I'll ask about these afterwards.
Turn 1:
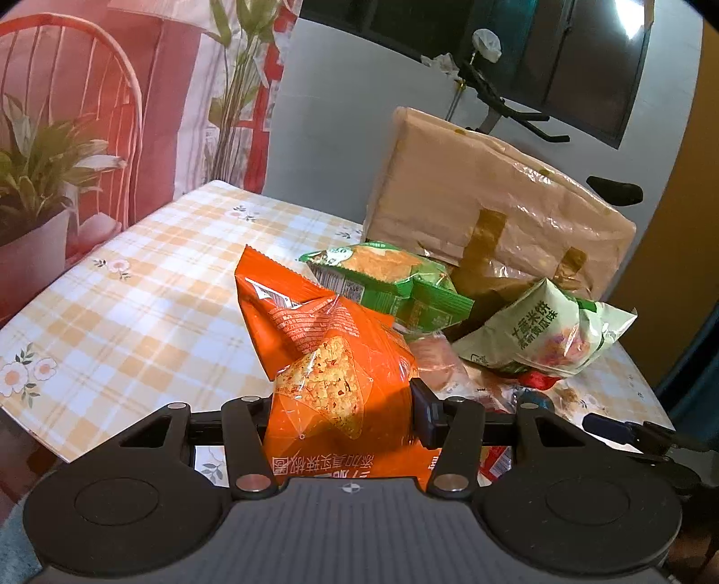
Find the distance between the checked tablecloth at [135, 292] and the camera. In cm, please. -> 30.1
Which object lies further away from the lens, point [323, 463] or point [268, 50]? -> point [268, 50]
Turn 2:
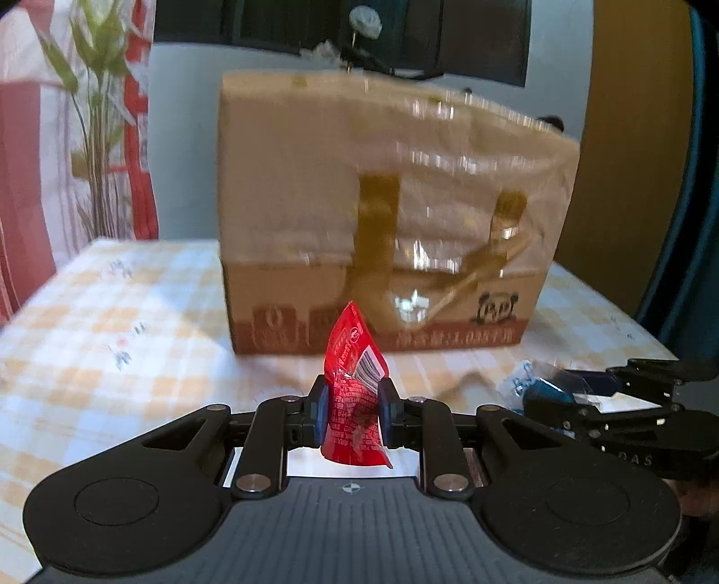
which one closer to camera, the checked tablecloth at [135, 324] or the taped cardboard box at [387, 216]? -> taped cardboard box
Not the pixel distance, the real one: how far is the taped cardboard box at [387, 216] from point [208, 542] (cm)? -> 21.9
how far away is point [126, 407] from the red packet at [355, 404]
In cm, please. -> 19.2
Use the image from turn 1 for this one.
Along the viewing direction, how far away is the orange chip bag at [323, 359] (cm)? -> 11.7
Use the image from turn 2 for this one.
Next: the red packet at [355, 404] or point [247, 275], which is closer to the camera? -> red packet at [355, 404]
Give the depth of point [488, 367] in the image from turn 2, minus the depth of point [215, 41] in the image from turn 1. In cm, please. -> -12.8
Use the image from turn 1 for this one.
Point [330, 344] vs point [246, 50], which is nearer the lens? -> point [330, 344]
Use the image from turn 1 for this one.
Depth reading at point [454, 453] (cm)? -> 6.9
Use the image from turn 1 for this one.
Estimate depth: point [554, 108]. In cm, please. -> 125.3
